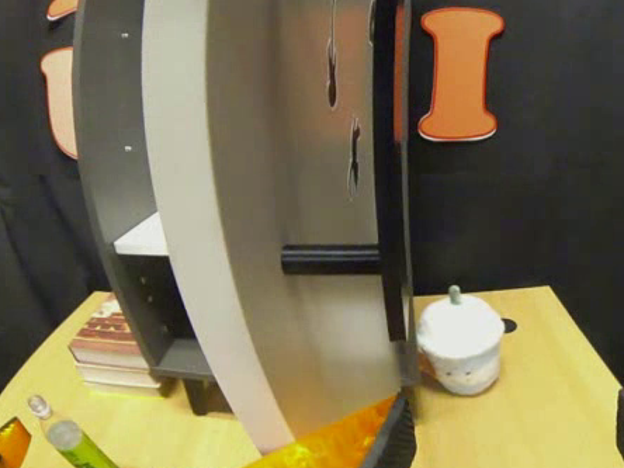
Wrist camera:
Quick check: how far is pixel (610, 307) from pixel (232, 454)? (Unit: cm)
43.2 centimetres
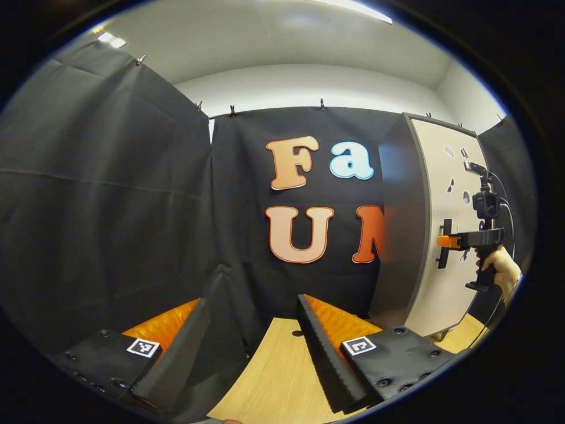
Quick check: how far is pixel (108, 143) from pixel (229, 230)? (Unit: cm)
73.4 centimetres
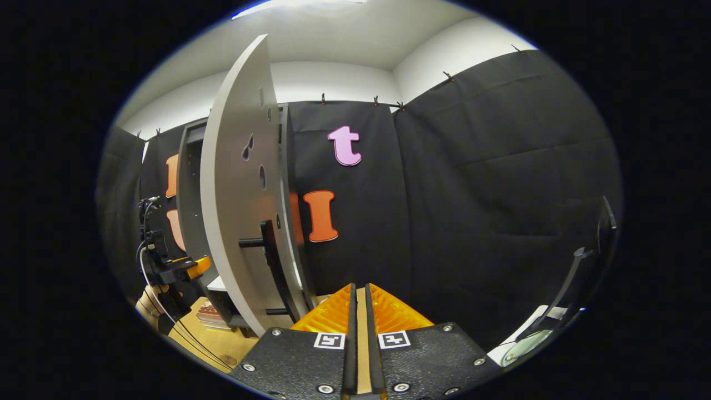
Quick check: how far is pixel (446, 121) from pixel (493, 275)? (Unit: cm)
41.8 centimetres
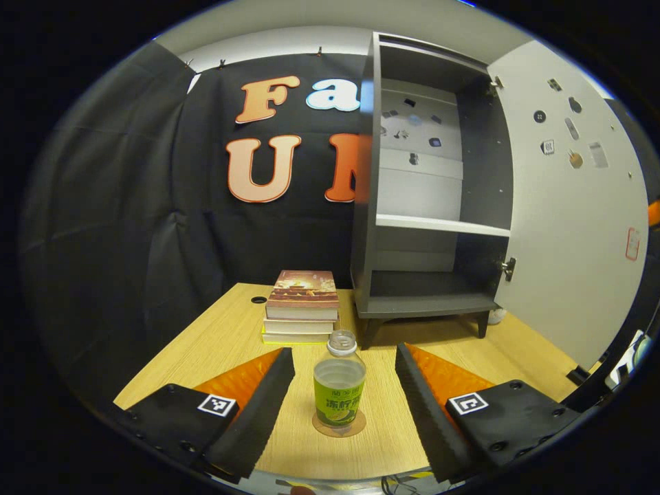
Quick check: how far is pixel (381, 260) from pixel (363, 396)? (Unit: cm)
46.7 centimetres
